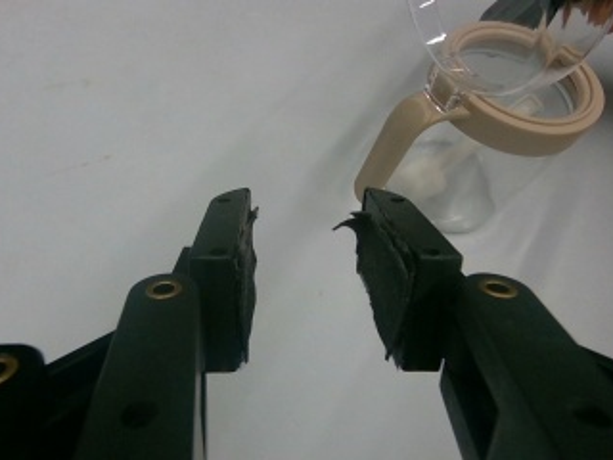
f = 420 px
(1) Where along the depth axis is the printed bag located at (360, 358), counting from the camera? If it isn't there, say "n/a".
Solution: n/a
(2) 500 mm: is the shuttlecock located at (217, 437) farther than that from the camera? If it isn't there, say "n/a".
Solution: n/a
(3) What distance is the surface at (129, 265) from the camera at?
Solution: approx. 219 mm
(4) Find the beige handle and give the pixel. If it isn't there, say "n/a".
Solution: (385, 160)
